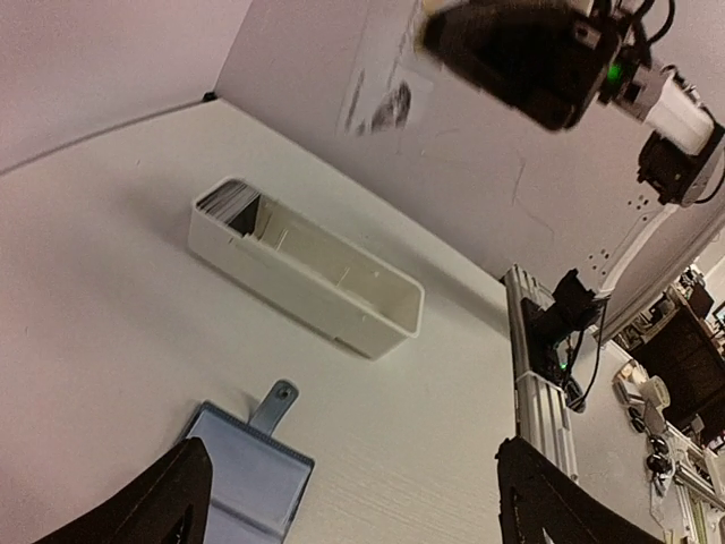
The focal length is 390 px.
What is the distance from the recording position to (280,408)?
30.2 centimetres

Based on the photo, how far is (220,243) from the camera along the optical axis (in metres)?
0.375

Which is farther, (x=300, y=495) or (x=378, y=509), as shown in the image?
(x=378, y=509)

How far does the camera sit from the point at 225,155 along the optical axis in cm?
57.1

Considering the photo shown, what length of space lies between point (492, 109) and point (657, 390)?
73.1 cm

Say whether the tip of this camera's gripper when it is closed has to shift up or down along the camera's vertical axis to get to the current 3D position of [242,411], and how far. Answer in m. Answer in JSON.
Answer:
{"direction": "down", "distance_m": 0.070}

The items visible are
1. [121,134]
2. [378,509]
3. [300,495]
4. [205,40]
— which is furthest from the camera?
[205,40]

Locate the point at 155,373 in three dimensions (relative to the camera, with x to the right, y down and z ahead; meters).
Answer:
(-0.162, 0.089, 0.283)

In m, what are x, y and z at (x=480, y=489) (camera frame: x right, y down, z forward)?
(0.140, 0.242, 0.355)

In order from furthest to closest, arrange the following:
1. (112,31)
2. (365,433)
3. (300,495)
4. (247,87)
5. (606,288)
(247,87), (606,288), (112,31), (365,433), (300,495)

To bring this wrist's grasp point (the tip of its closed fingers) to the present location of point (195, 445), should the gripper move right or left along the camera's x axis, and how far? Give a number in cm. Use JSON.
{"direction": "left", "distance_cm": 4.2}

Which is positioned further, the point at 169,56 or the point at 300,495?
the point at 169,56

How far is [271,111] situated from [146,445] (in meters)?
0.683

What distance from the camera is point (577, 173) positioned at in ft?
2.125

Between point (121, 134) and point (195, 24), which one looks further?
point (195, 24)

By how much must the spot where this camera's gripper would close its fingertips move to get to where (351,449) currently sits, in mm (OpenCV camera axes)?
(0, 115, 234)

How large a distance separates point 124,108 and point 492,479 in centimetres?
72.7

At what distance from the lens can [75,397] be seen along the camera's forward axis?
0.229 m

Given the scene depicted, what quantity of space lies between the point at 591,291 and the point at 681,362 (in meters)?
1.717

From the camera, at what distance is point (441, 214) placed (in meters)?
0.766

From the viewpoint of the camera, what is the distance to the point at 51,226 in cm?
31.5

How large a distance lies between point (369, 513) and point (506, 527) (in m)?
0.250

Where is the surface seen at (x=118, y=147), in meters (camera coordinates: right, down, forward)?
(-0.323, -0.163, 0.453)

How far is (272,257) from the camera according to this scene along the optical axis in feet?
1.212

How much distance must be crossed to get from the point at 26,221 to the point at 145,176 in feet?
0.570

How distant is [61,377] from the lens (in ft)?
0.761

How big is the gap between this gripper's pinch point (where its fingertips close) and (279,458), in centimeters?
21.6
